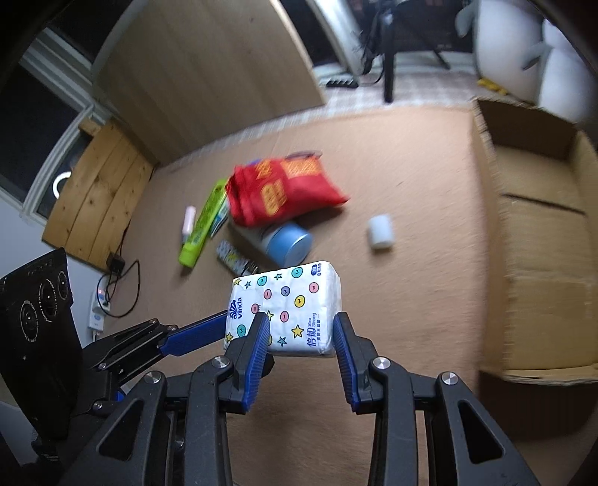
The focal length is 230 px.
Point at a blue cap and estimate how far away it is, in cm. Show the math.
Pixel: (289, 245)
Edge pixels: (275, 262), (304, 229)
Size in the image = √((304 − 275)² + (262 − 229)²) = 44 px
True size ≈ 4.4 cm
Distance = focal length × true size ÷ size in the image = 230 × 4.4 ÷ 44 = 23.0 cm
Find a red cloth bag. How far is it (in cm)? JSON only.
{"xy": [268, 191], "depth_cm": 22.5}
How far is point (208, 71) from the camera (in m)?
0.310
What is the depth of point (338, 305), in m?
0.133
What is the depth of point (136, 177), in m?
0.588
